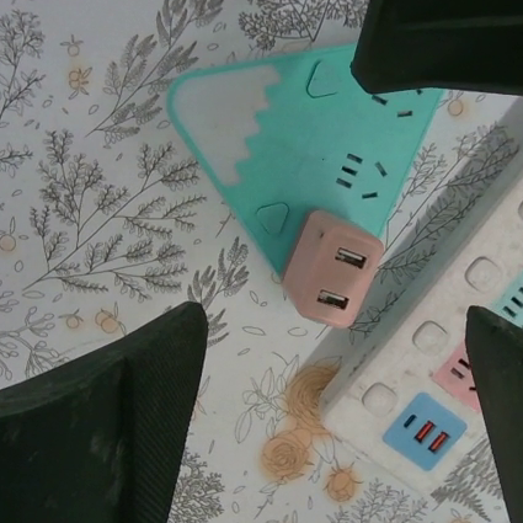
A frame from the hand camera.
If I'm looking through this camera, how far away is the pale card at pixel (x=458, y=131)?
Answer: I can't answer that: there isn't a pale card in the photo.
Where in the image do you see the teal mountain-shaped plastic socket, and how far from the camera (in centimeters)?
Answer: (x=286, y=142), 21.9 centimeters
